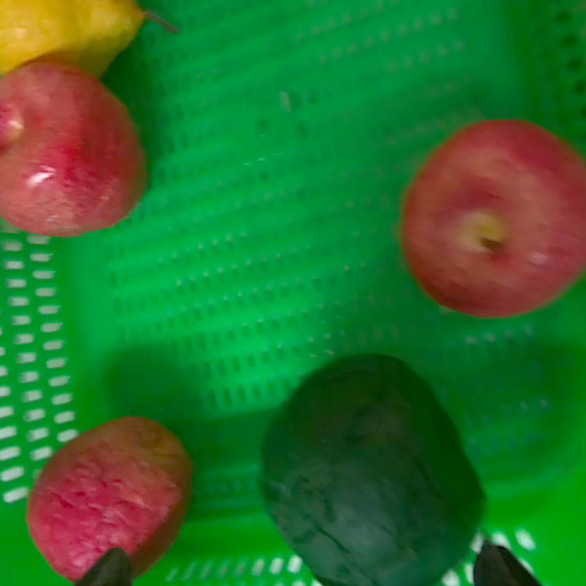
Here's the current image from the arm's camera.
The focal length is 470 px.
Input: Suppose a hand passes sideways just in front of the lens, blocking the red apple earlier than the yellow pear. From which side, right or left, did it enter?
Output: right
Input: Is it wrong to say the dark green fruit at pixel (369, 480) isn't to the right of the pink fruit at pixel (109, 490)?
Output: yes
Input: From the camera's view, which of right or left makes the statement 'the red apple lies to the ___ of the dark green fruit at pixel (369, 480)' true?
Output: right
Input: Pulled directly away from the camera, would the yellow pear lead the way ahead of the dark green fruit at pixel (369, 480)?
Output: yes
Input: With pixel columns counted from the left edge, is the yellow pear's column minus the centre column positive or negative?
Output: negative
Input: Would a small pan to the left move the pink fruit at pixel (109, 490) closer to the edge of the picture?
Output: no
